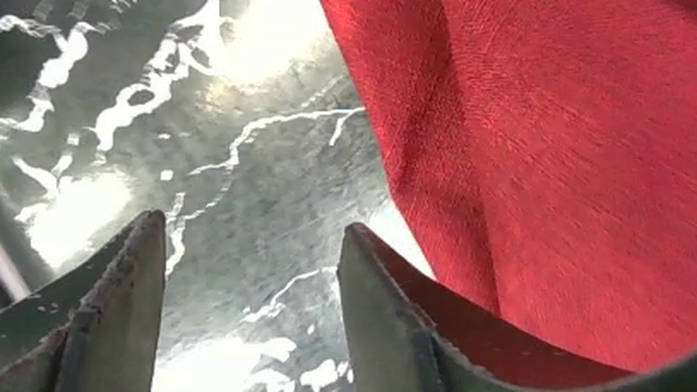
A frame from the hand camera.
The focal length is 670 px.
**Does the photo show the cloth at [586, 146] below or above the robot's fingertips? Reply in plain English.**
In the photo, the cloth at [586, 146] is above the robot's fingertips.

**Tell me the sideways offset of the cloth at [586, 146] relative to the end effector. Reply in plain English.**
8.6 cm to the right or so.

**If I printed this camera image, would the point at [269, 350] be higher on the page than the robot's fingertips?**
No.

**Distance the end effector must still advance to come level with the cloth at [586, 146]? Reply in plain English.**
2.7 cm.

